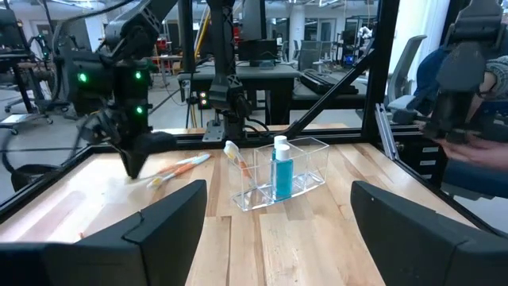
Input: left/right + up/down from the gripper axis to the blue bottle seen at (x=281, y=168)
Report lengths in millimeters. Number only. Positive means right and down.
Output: [29, 121]
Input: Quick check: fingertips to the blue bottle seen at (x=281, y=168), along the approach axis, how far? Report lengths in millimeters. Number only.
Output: 279
